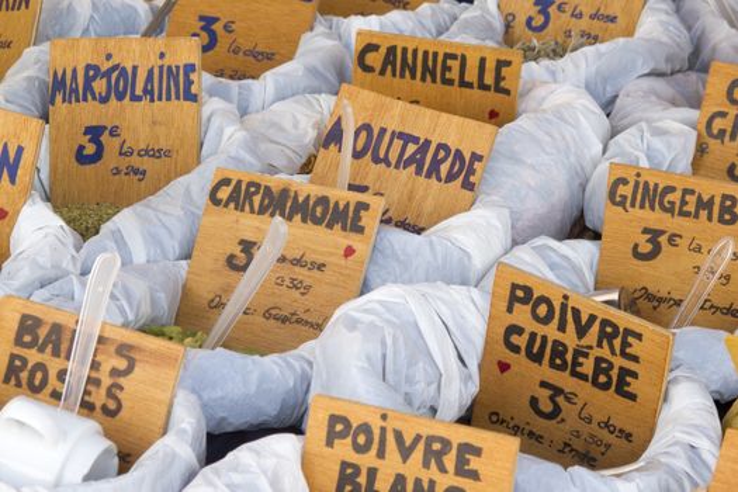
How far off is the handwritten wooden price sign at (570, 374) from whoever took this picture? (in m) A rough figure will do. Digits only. 1.6
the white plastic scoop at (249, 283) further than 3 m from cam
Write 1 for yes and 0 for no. 0
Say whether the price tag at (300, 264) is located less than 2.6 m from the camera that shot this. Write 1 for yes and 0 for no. 1
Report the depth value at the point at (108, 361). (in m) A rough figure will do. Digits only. 1.5
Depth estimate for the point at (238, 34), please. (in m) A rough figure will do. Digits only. 2.2
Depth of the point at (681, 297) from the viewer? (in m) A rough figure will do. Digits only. 1.7
